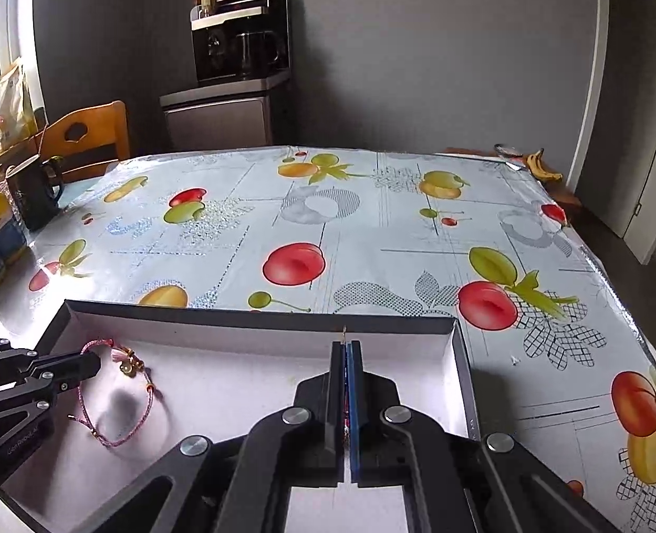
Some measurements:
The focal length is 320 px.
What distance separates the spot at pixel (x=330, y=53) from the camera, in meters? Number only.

1.056

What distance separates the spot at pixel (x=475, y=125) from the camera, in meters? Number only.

1.142

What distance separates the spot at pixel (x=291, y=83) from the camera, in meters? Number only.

1.128

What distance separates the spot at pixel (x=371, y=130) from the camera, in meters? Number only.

1.238

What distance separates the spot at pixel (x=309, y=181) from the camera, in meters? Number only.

0.409

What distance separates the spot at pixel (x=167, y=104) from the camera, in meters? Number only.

0.913

